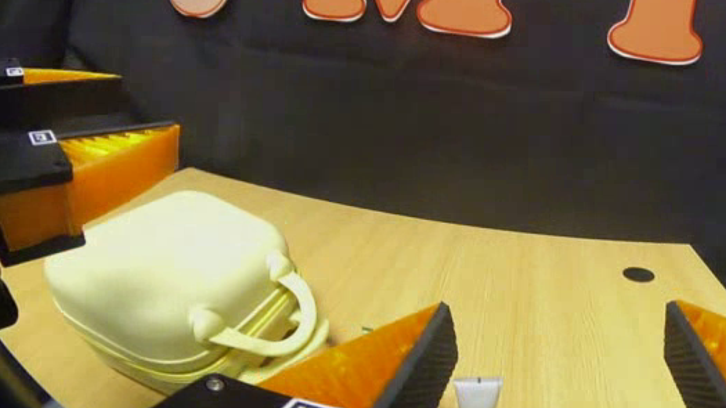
Q: Identify the one closer to the camera: point (x=364, y=87) or point (x=513, y=338). Answer in JSON.
A: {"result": "point (x=513, y=338)"}
Q: Looking at this photo, is point (x=509, y=208) farther from the camera than point (x=712, y=375)? Answer in JSON.
A: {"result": true}
Q: Estimate the true distance between point (x=513, y=338) and point (x=364, y=87). Report lengths in centimetres. Answer in JSON.
A: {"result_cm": 50.1}
